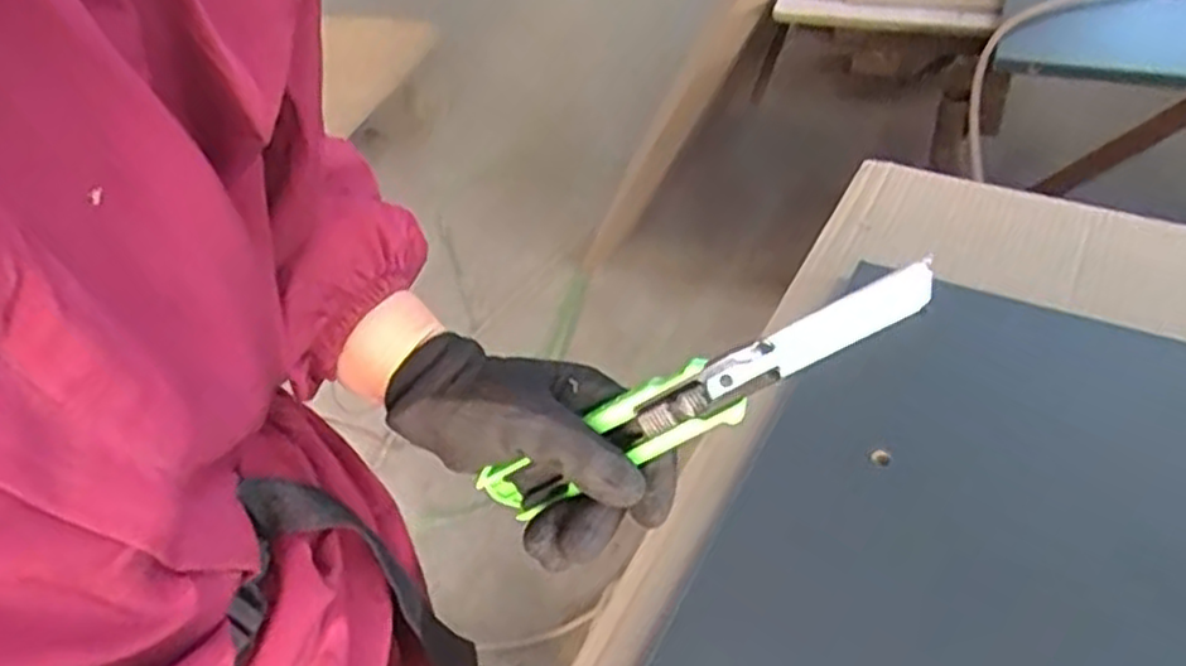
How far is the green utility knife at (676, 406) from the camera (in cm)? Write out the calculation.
Opposite edges: (488, 496), (933, 290)
Physical size parallel to the image plane ≈ 20.4 cm
Size in the image = √((933 - 488)² + (496 - 290)²) = 490 px
Focal length ≈ 900 px
Distance = focal length · physical size / size in the image = 900 · 20.4 / 490 = 37.5 cm
